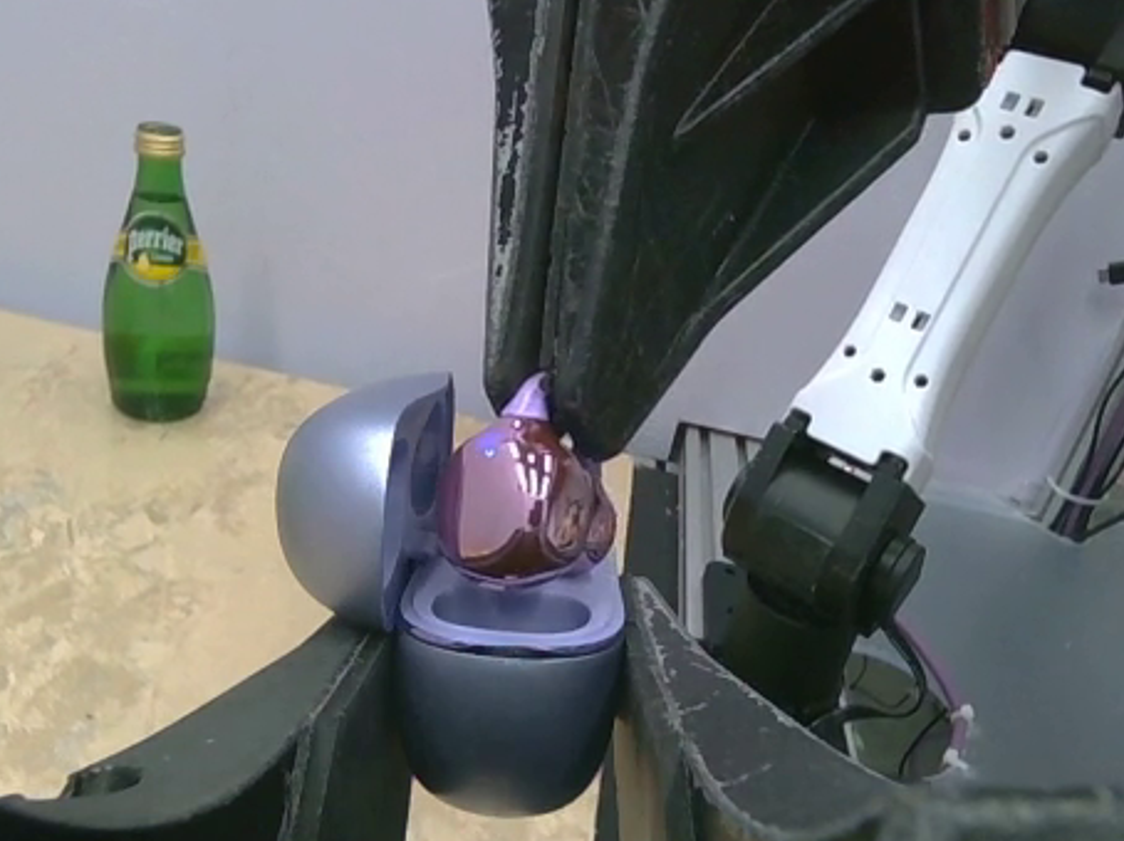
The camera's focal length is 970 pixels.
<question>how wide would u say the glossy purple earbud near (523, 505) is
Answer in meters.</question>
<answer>0.019 meters</answer>
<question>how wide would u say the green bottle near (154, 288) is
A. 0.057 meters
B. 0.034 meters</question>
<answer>A</answer>
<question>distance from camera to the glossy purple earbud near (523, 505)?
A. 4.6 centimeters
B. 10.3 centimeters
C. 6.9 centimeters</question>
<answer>B</answer>
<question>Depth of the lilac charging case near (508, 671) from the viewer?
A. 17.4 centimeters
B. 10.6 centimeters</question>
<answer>B</answer>
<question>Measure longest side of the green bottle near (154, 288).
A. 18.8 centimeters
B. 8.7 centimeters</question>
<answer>A</answer>
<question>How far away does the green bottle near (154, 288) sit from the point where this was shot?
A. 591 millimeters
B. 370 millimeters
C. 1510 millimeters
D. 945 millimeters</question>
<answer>A</answer>
